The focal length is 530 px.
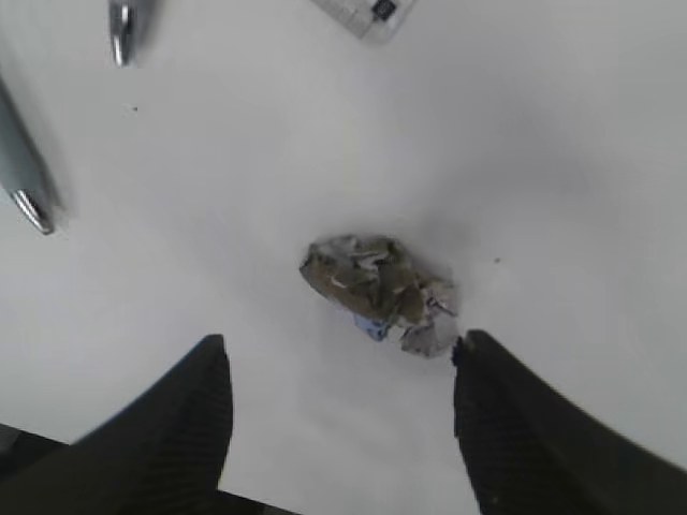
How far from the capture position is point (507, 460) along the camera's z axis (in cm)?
8.8

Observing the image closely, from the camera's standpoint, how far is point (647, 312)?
6.39 inches

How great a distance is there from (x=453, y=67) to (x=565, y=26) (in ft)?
0.10

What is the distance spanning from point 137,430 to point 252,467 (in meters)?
0.14

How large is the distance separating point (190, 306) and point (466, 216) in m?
0.10

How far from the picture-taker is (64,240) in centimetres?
18.7

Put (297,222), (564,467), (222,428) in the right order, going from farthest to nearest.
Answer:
(297,222) → (222,428) → (564,467)

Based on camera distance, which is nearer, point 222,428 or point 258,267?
point 222,428

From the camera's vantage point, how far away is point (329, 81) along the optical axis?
155mm

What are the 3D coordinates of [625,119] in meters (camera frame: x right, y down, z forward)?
(0.077, -0.032, 0.146)

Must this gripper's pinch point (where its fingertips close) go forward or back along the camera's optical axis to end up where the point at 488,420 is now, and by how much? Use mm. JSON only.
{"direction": "back", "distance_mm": 25}

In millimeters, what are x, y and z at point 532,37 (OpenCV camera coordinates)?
(51, -54, 144)

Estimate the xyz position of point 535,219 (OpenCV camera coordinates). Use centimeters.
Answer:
(5.7, -0.5, 15.9)

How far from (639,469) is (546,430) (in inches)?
0.51

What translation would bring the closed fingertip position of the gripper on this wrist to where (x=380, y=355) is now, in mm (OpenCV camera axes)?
(13, 16, 61)

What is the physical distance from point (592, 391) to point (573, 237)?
54 mm

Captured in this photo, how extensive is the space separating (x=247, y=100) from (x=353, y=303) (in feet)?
0.23

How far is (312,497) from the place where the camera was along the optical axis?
20.8cm

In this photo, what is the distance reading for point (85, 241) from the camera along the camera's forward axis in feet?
0.61

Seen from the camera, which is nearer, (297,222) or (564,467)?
(564,467)

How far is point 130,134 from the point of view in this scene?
0.17 m

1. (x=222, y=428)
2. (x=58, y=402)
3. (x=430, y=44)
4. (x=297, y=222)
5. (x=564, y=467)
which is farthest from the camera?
(x=58, y=402)

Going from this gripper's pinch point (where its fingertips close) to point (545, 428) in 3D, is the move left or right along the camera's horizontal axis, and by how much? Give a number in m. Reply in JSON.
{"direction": "right", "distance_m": 0.031}

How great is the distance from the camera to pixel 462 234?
0.16 m

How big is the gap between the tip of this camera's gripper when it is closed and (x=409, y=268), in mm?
51

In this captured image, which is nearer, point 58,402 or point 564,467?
point 564,467

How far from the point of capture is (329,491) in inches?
8.13
